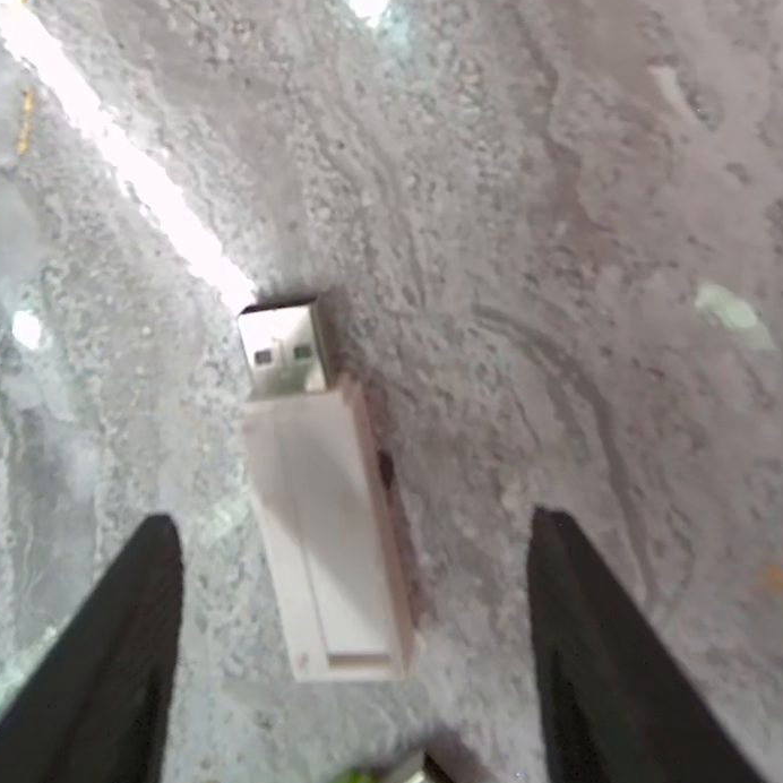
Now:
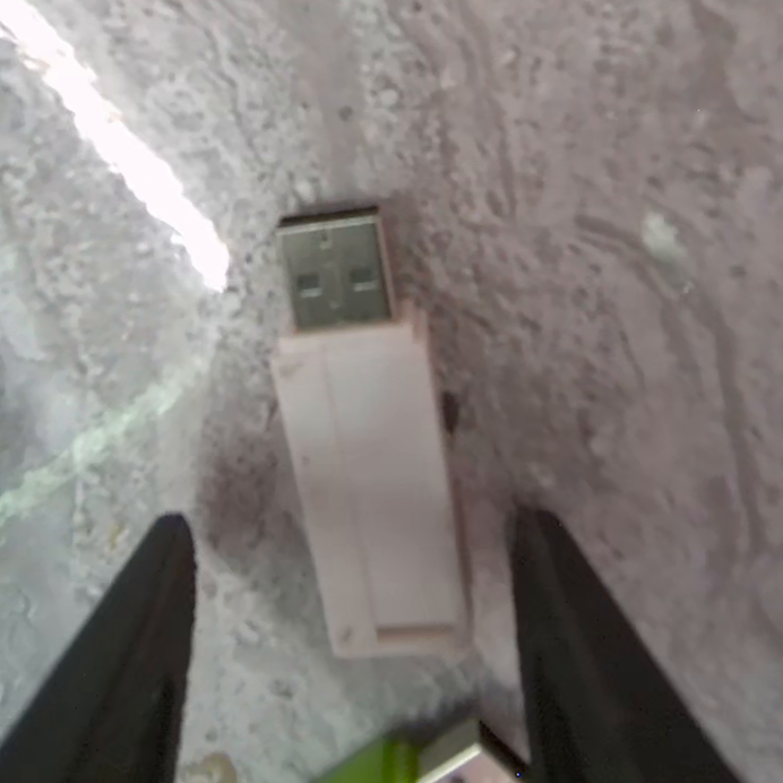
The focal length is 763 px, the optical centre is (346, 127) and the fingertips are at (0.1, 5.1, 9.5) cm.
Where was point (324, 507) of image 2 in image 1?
[280, 543]
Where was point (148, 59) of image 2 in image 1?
[150, 186]
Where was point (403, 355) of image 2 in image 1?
[337, 416]
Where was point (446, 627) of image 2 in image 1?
[384, 657]
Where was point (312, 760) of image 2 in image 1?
out of view
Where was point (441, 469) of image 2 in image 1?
[373, 514]
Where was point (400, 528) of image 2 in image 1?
[342, 564]
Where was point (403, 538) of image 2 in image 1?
[345, 572]
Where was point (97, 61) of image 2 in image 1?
[114, 189]
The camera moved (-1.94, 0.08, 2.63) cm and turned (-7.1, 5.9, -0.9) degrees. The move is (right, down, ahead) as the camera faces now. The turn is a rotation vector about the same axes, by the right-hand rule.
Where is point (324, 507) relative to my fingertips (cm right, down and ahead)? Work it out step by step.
Match in image 1: (280, 543)
Lens distortion: small
Without the rotation = (280, 543) rotated by (7.1, -5.9, 0.9) degrees = (200, 431)
Parallax in x = 200 - 324 = -124 px
Pixels from centre = 200 - 346 = -146 px
Depth = (focal length × move right - pixels from centre × move ahead) / parallax = (763 × (-1.94) - (-146) × 2.63) / (-124) = (-1480.22 - (-383.98)) / (-124) = -1096.24 / (-124) = 8.8 cm
Right of the camera ≈ -0.3 cm
Down from the camera ≈ 4.1 cm
Offset = (right, down, depth) - fingertips = (-0.3, 4.1, 8.8) - (0.1, 5.1, 9.5) = (-0.4, -1.0, -0.7) cm
Between the fingers? maybe
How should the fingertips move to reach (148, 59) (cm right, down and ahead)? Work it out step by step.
Match in image 1: (150, 186)
Lens distortion: small
Without the rotation = (150, 186) rotated by (7.1, -5.9, 0.9) degrees = (64, 88)
Parallax in x = 64 - 148 = -84 px
Pixels from centre = 64 - 346 = -282 px
Depth = (focal length × move right - pixels from centre × move ahead) / parallax = (763 × (-1.94) - (-282) × 2.63) / (-84) = (-1480.22 - (-741.66)) / (-84) = -738.56 / (-84) = 8.8 cm
Right of the camera = (x - centre x) × depth / focal length = (148 - 346) × 8.8 / 763 = -2.3 cm
Down from the camera = (y - centre y) × depth / focal length = (59 - 127) × 8.8 / 763 = -0.8 cm
Offset = (right, down, depth) - fingertips = (-2.3, -0.8, 8.8) - (0.1, 5.1, 9.5) = (-2.4, -5.9, -0.7) cm
Between the fingers? no
